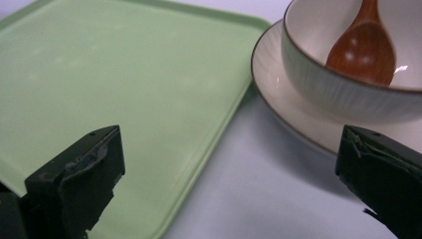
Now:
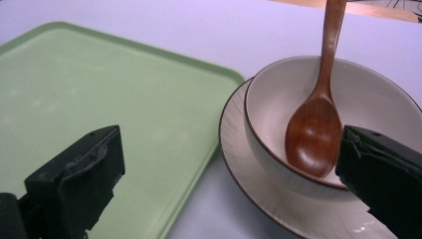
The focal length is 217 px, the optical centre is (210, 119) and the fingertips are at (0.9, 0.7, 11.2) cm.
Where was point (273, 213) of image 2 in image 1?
[318, 139]
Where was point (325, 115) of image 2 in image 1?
[373, 39]
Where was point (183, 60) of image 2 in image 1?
[204, 12]
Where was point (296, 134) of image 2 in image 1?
[339, 65]
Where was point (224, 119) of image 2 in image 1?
[255, 59]
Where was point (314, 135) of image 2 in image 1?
[360, 61]
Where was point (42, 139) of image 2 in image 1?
[67, 91]
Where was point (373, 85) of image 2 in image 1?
out of view
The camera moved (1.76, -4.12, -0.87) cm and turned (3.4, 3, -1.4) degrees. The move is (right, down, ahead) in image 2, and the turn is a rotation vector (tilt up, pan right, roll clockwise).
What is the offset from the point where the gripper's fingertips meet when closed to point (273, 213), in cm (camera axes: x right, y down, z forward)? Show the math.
Same point in image 1: (318, 139)
Lens distortion: small
With the camera's turn undone = (318, 139) rotated by (-3.4, -3, 1.4) degrees = (304, 154)
Shift in y = 154 - 213 = -59 px
Pixels from centre = 154 - 119 = 35 px
Depth = (focal length * move down - pixels from centre * move ahead) / shift = (217 * (-4.12) - 35 * (-0.87)) / (-59) = (-894.04 - (-30.45)) / (-59) = -863.59 / (-59) = 14.6 cm
Right of the camera = (x - centre x) * depth / focal length = (273 - 210) * 14.6 / 217 = 4.2 cm
Down from the camera = (y - centre y) * depth / focal length = (213 - 119) * 14.6 / 217 = 6.3 cm
From the fingertips = (right, down, depth) - fingertips = (4.2, 6.3, 14.6) - (0.9, 0.7, 11.2) = (3.3, 5.6, 3.4) cm
Between the fingers? no
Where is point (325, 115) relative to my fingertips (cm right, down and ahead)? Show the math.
Same point in image 1: (373, 39)
Lens distortion: small
With the camera's turn undone = (373, 39) rotated by (-3.4, -3, 1.4) degrees = (355, 60)
Shift in y = 60 - 115 = -55 px
Pixels from centre = 60 - 119 = -59 px
Depth = (focal length * move down - pixels from centre * move ahead) / shift = (217 * (-4.12) - (-59) * (-0.87)) / (-55) = (-894.04 - 51.33) / (-55) = -945.37 / (-55) = 17.2 cm
Right of the camera = (x - centre x) * depth / focal length = (325 - 210) * 17.2 / 217 = 9.1 cm
Down from the camera = (y - centre y) * depth / focal length = (115 - 119) * 17.2 / 217 = -0.3 cm
From the fingertips = (right, down, depth) - fingertips = (9.1, -0.3, 17.2) - (0.9, 0.7, 11.2) = (8.2, -1.0, 6.0) cm
Between the fingers? no
